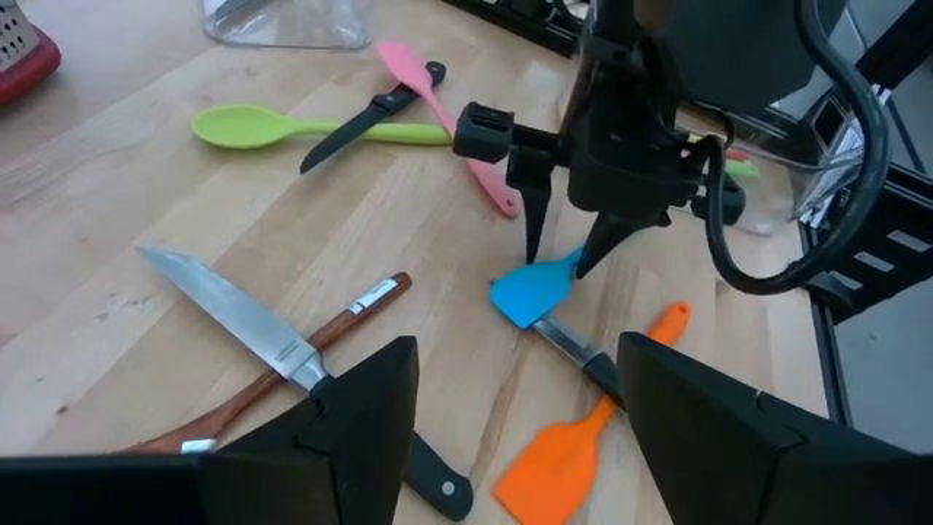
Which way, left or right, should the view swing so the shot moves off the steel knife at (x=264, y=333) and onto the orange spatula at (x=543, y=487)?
right
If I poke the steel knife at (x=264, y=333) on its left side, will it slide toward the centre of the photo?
yes
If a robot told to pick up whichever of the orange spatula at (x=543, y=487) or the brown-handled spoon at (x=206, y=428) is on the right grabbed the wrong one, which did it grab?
the brown-handled spoon
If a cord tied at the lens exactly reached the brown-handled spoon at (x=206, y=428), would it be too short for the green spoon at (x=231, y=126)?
yes
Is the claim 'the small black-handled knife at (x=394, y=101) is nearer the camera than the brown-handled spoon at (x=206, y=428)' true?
no
